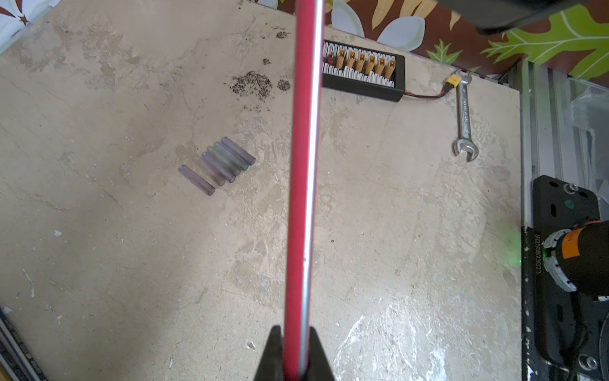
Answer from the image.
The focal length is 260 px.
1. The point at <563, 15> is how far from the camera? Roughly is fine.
38 cm
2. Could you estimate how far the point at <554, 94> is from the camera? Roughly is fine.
41 cm
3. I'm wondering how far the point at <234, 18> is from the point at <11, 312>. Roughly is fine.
43 cm
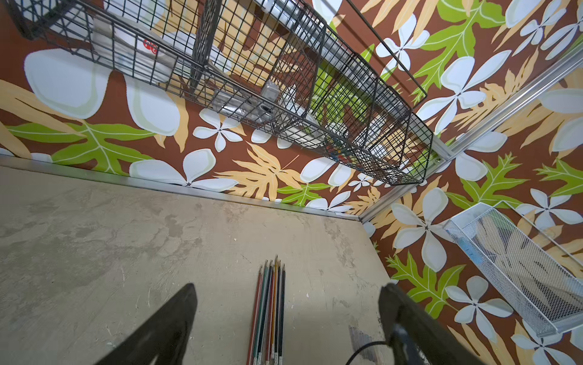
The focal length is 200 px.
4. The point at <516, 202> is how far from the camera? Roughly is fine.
57 cm
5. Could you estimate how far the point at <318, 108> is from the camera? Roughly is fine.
43 cm
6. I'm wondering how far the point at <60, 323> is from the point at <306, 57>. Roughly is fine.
48 cm
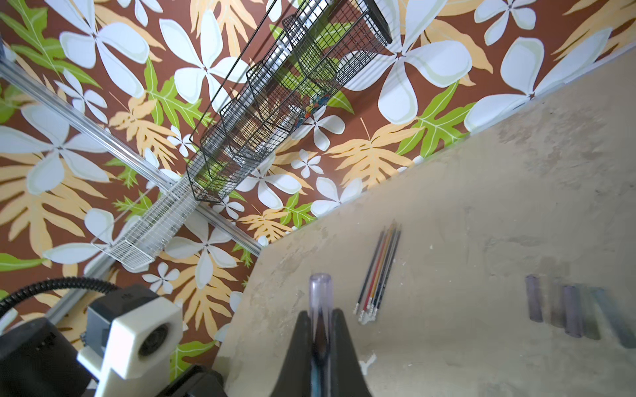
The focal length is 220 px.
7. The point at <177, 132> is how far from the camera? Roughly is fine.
68 cm
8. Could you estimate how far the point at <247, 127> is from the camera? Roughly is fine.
60 cm
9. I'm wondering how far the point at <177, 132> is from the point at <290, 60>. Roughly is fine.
44 cm
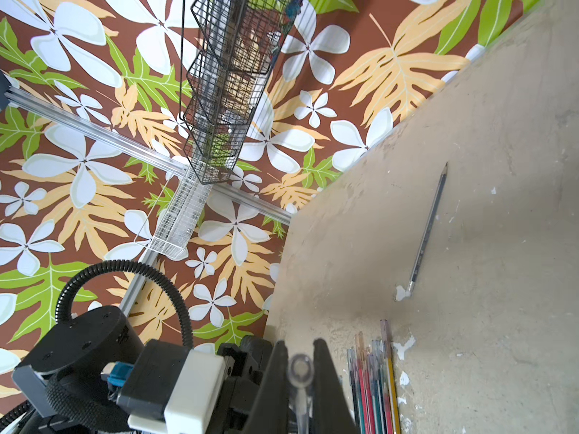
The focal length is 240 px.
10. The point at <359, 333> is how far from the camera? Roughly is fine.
39 cm
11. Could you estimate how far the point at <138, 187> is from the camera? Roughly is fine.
83 cm
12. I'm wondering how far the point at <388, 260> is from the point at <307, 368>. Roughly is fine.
35 cm
